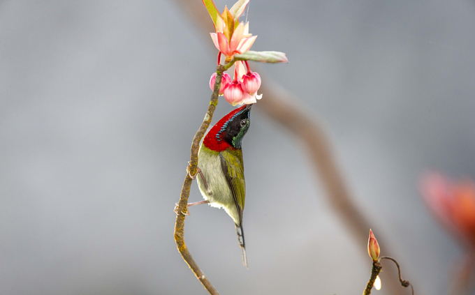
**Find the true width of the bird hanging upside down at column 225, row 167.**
2.6 cm

